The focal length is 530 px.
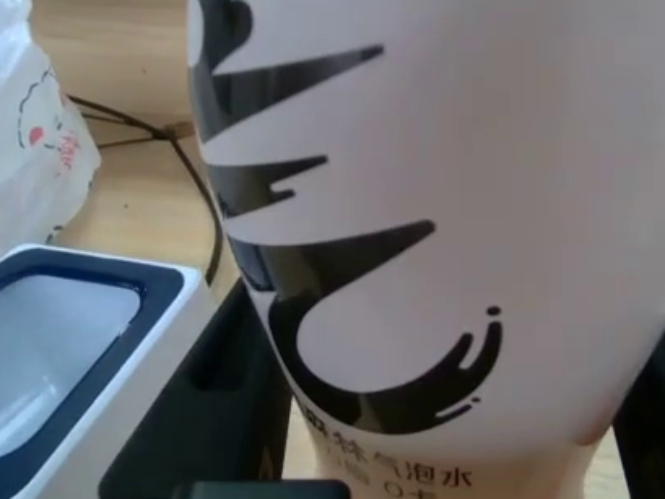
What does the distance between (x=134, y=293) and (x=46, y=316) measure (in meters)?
0.032

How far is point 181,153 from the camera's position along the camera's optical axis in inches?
19.35

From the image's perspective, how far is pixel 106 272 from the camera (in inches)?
8.60

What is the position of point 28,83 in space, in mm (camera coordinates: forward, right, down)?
(317, -164, -91)

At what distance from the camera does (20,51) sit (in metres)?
0.311

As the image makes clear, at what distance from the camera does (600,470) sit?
18.7 cm

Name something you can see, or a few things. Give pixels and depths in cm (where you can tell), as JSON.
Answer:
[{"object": "bottle", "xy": [454, 203]}, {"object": "scanner", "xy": [18, 364], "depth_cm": 19.1}]

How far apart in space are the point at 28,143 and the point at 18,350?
0.173 meters

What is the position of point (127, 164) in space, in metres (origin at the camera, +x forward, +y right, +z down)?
(0.492, -0.175, -0.074)

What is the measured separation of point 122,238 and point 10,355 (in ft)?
0.685

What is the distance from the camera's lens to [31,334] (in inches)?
7.96

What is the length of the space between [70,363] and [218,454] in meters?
0.132

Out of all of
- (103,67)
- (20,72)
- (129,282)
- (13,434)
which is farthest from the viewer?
(103,67)

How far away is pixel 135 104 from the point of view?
22.56 inches

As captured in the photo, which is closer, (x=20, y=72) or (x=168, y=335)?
(x=168, y=335)

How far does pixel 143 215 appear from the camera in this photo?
1.374ft

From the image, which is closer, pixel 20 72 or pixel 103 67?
pixel 20 72

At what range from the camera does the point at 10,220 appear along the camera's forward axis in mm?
327
